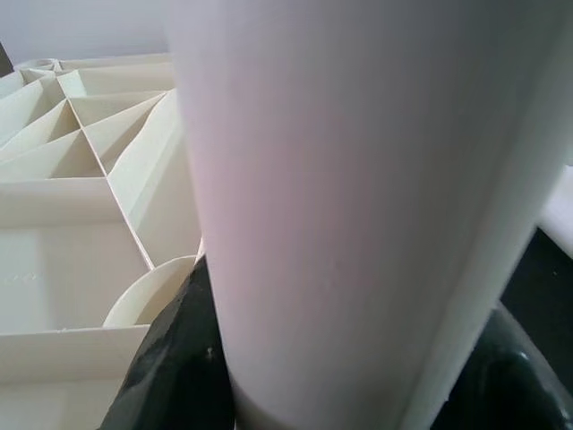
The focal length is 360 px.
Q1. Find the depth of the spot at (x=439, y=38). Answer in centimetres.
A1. 3.8 centimetres, roughly.

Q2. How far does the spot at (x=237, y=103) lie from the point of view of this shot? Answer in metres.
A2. Its depth is about 0.045 metres.

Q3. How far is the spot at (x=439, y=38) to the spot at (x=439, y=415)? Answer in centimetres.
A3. They're about 6.1 centimetres apart.

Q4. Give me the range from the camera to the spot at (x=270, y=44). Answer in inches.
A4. 1.6 inches or so.

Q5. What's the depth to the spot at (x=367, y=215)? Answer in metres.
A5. Maybe 0.047 metres.

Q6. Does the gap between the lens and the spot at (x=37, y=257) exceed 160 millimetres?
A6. yes

